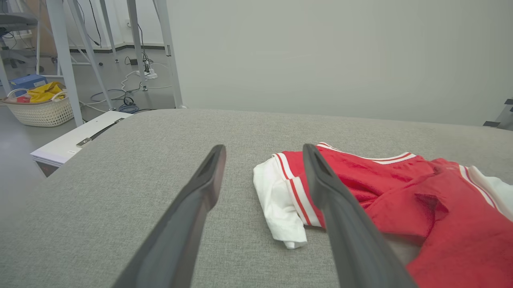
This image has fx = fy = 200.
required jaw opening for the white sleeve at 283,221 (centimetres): 3.3
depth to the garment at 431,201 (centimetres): 20.1
